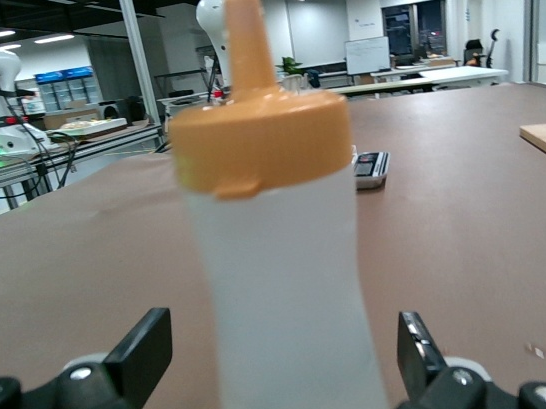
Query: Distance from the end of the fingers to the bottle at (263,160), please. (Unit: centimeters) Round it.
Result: 10
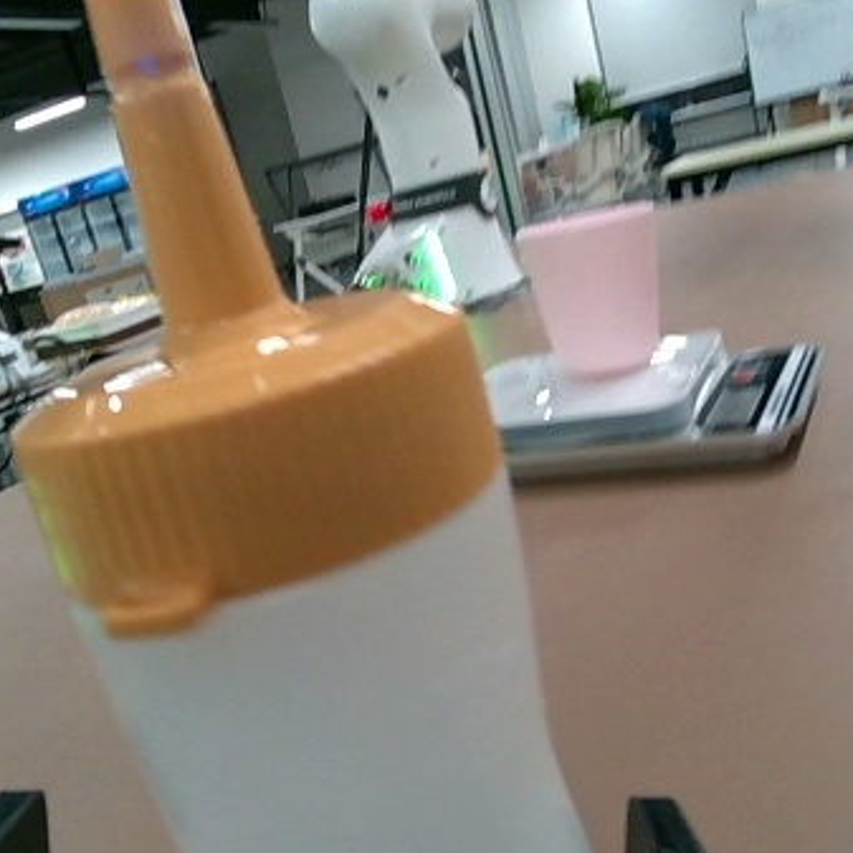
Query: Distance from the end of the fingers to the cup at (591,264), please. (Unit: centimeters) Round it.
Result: 40
